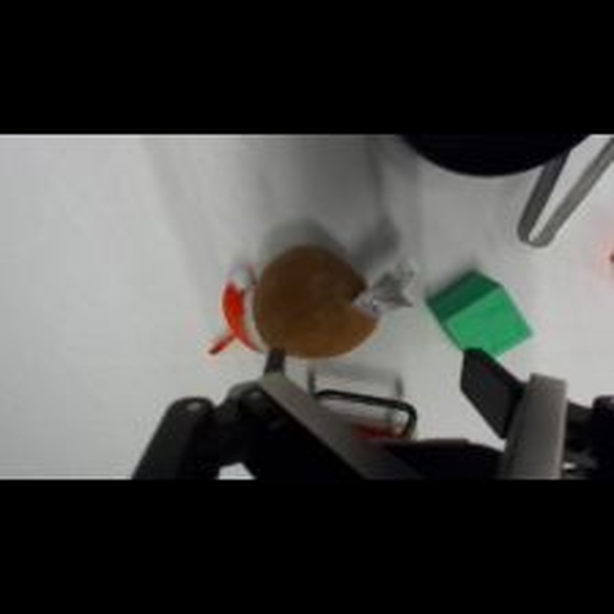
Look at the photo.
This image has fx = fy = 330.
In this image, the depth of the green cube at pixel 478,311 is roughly 0.28 m.
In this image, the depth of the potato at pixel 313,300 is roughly 0.25 m.
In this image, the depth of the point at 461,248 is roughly 0.31 m.
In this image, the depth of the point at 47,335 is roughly 0.35 m.
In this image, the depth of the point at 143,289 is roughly 0.33 m.
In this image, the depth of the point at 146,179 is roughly 0.30 m.
